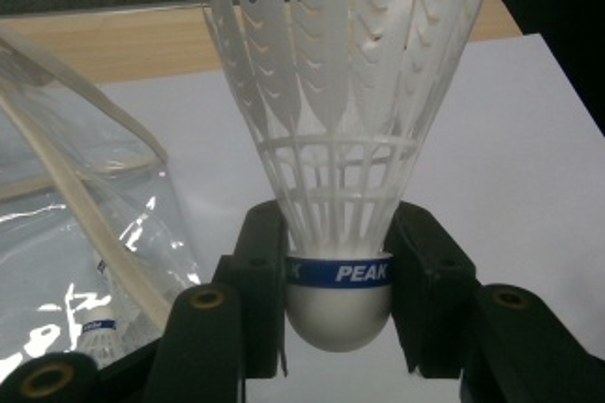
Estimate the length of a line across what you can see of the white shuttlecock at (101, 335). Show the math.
True size ≈ 2.9 cm
Edge pixels: (77, 342), (117, 331)
Apparent size = √((117 - 77)² + (342 - 331)²) = 41 px
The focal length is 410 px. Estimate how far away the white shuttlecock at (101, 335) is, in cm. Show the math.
Depth = focal length · true size / apparent size = 410 · 2.9 / 41 = 29.0 cm
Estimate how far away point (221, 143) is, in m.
0.387
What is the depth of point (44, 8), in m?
1.133
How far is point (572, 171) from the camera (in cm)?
50.6
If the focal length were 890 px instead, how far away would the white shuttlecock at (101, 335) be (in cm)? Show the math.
Depth = focal length · true size / apparent size = 890 · 2.9 / 41 = 63.0 cm
